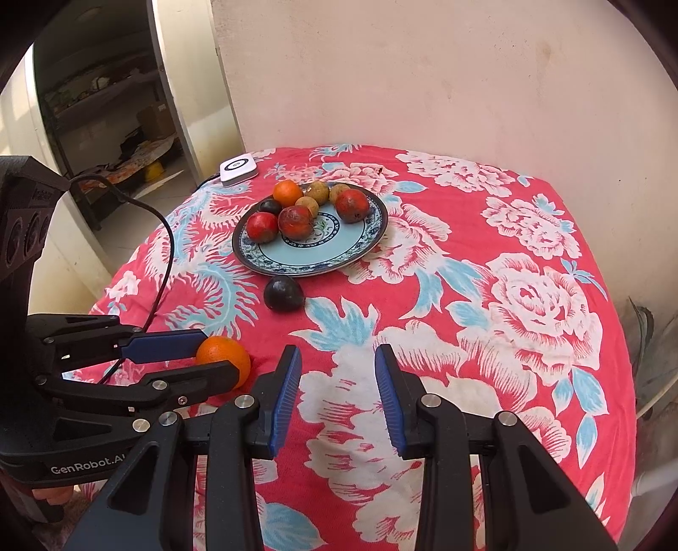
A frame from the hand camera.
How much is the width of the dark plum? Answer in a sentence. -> It measures about 29 millimetres.
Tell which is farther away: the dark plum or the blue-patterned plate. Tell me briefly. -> The blue-patterned plate.
